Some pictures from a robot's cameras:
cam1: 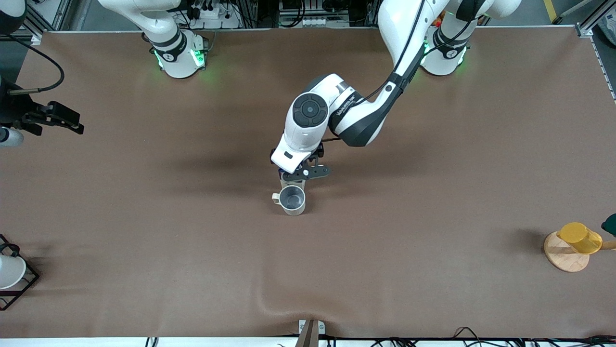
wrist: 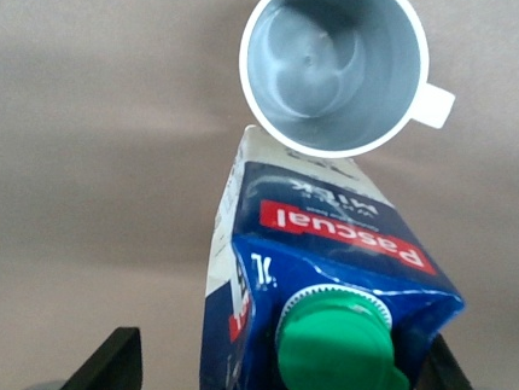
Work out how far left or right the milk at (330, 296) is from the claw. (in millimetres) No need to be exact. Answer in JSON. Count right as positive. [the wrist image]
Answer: {"right_mm": 16}
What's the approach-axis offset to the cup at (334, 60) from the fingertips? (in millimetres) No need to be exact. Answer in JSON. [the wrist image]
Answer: {"value_mm": 143}
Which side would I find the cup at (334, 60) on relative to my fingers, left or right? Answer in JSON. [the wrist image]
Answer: {"value": "right"}
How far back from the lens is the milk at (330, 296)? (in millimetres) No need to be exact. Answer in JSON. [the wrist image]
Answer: {"value_mm": 119}
